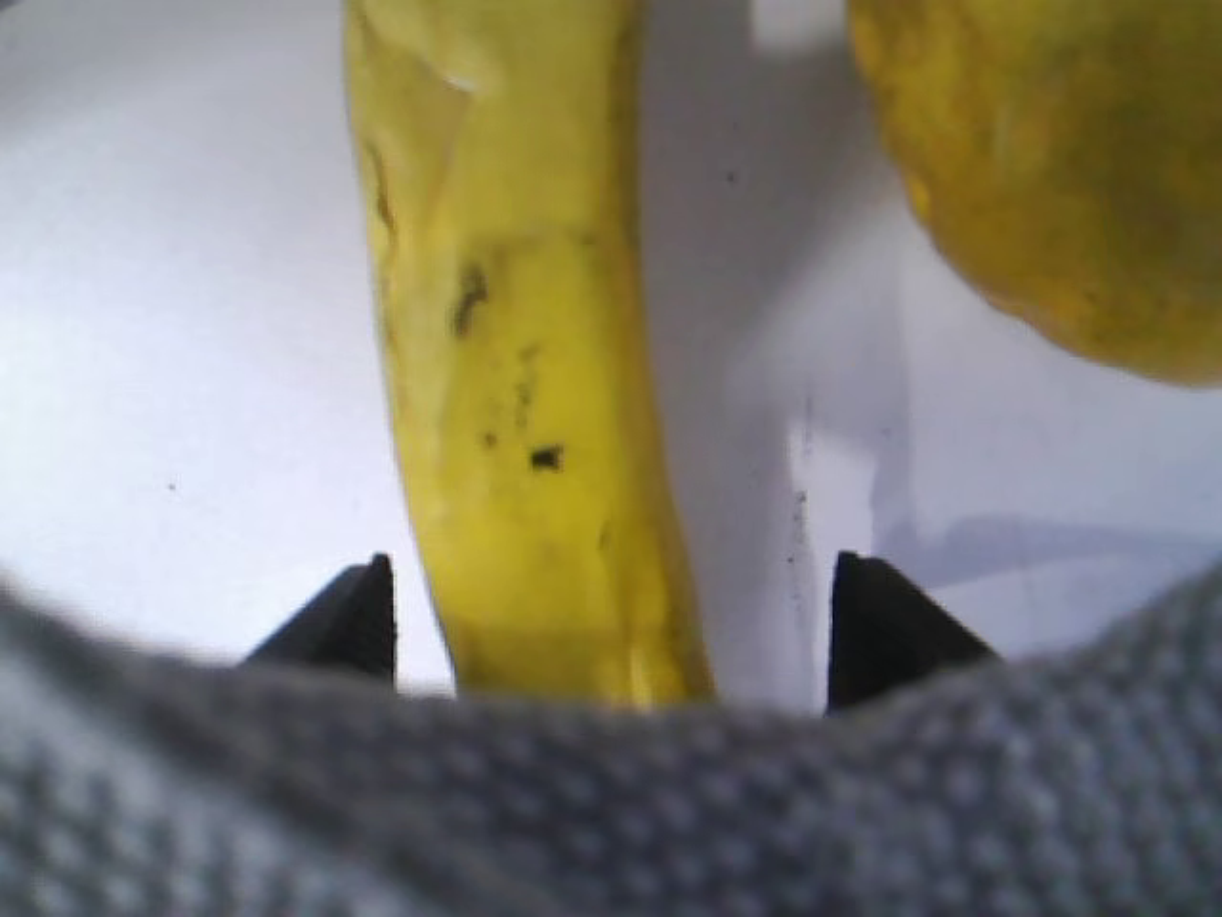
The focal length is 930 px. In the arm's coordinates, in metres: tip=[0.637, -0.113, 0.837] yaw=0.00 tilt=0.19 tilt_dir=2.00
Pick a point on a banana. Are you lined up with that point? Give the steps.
Banana: pixel (518, 383)
Where the gripper would land: (606, 620)
Gap right in the image ≈ -0.009 m
Gap up in the image ≈ 0.034 m
Image right, in the arm's axes = (cos(yaw), sin(yaw)) = (cos(0.00), sin(0.00)) = (1.000, 0.000)
Image up, in the arm's axes = (-sin(yaw), cos(yaw)) = (0.000, 1.000)
Move = gap right * image right + gap up * image up = -0.009 * (1.000, 0.000) + 0.034 * (0.000, 1.000) = (-0.009, 0.034) m
Goal = tip + move = (0.637, -0.113) + (-0.009, 0.034) = (0.628, -0.079) m
Length of the move = sqrt((-0.009)^2 + 0.034^2) = 0.035 m
Lined up (within 0.02 m)? 0.035 >= 0.02, so no
